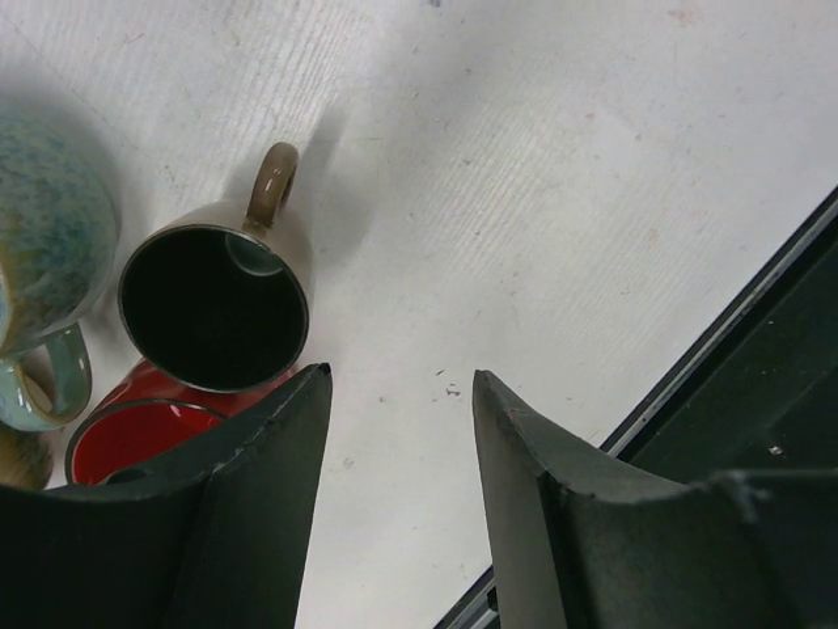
Which is positioned farther from the gripper's fingertips, the tan mug at (214, 291) or the red mug at (152, 412)?
tan mug
In the photo, is the teal mug at (59, 228) right or left of the tan mug at (214, 291)?
left
In the image, does the teal mug at (59, 228) appear up or down from the red mug at (152, 412)?
up
